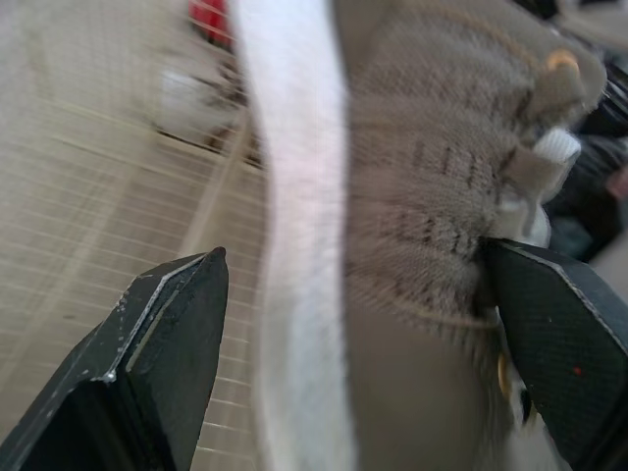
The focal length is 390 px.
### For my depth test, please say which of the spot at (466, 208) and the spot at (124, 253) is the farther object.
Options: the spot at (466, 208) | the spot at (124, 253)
the spot at (124, 253)

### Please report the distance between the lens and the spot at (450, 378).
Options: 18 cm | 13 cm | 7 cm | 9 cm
9 cm

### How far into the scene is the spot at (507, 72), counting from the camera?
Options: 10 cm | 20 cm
10 cm

